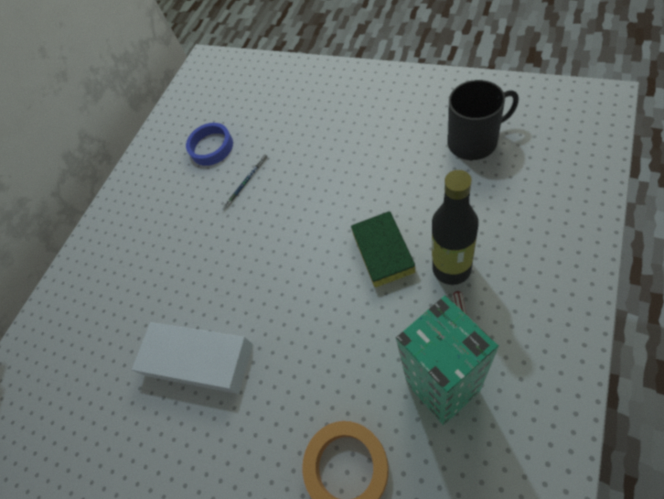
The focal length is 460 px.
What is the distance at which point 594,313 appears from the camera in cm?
65.6

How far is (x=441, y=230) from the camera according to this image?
595 millimetres

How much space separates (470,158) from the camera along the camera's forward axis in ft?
2.662

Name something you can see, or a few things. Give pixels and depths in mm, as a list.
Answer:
- pen [244,181]: 881 mm
- mug [476,131]: 749 mm

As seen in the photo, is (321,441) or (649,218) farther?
(649,218)

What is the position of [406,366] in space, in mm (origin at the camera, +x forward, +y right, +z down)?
(544, 87, 137)

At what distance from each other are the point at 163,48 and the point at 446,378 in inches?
41.23

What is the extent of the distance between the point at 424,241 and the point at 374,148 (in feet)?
0.719

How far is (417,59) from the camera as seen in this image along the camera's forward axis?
6.709ft

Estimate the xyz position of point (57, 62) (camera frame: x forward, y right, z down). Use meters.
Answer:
(0.874, -0.526, -0.357)

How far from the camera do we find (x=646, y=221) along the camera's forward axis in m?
1.504

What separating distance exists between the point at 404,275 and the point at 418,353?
0.280 metres

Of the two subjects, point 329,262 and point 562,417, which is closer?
point 562,417

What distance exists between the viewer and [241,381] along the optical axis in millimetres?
705

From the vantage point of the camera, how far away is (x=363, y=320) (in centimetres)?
71.6

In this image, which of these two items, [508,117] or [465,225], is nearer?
[465,225]

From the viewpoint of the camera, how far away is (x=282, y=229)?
0.824 metres

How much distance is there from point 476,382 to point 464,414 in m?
0.117
